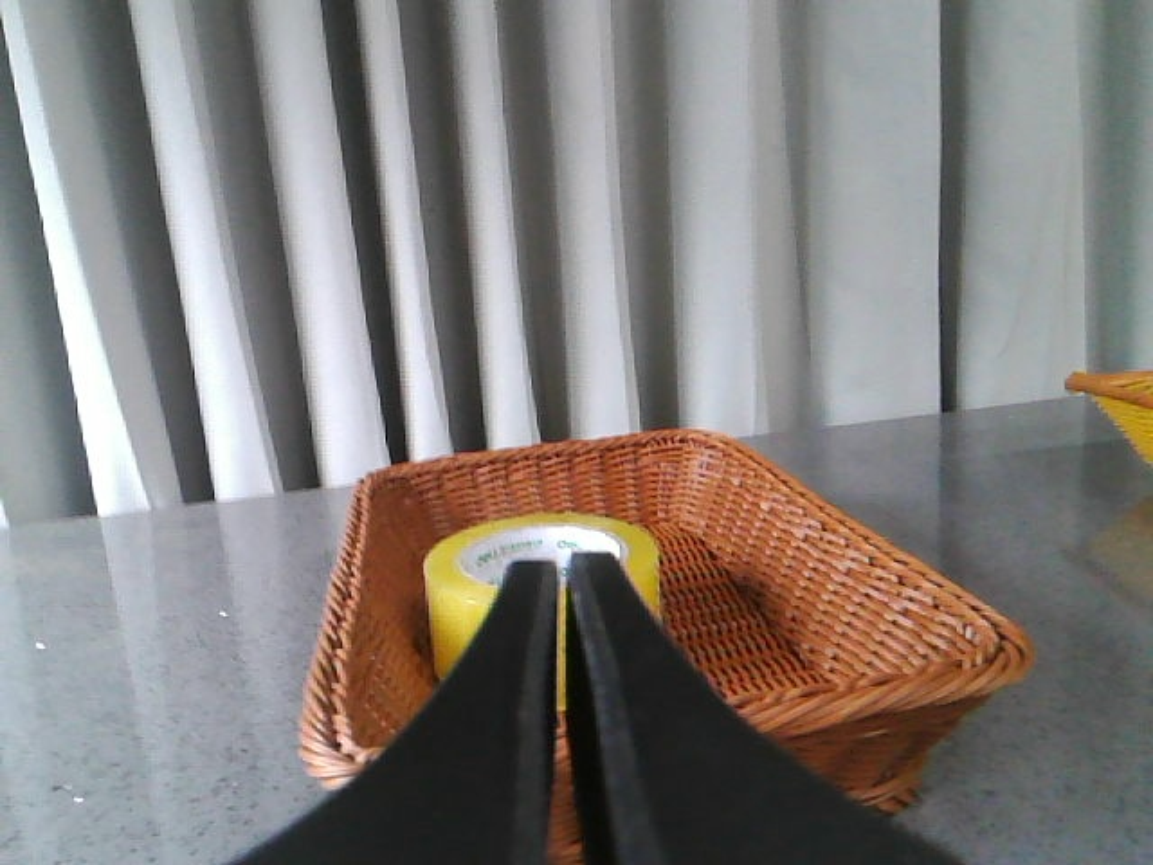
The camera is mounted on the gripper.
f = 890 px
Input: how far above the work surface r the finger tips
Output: To bring its tips level with the work surface, the hand must descend 17.1 cm.
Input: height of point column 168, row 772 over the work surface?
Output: Point column 168, row 772 is 0.0 cm above the work surface.
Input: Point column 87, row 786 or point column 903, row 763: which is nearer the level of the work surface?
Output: The one that's lower is point column 87, row 786.
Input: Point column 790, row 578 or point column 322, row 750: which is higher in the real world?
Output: The one that's higher is point column 322, row 750.
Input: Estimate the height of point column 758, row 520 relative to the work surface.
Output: Relative to the work surface, the height of point column 758, row 520 is 4.7 cm.
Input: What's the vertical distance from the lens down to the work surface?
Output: The lens's height over the work surface is 22.9 cm.
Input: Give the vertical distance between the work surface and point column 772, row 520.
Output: Measured up from the work surface, point column 772, row 520 is at 5.2 cm.
